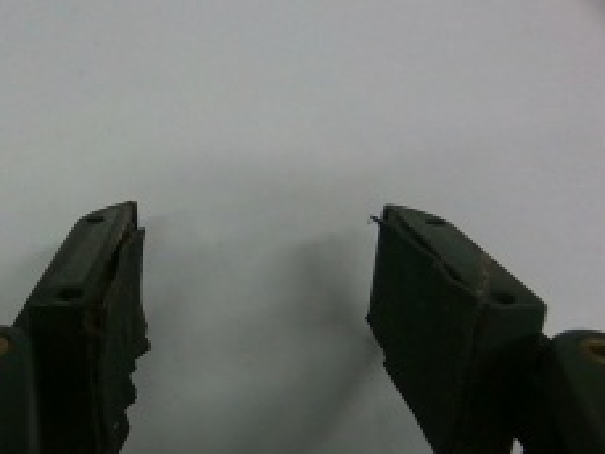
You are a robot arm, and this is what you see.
Can you tell how far pixel [540, 17] is from the camera?
[A] 97 mm
[B] 341 mm
[C] 182 mm
[D] 638 mm

C

Can you tell how far pixel [558, 410] is from the camera?
[A] 37 mm
[B] 20 mm
[C] 71 mm

C

Can you tell how far pixel [579, 265] is from the camera?
[A] 94 mm
[B] 146 mm
[C] 357 mm
[D] 228 mm

B

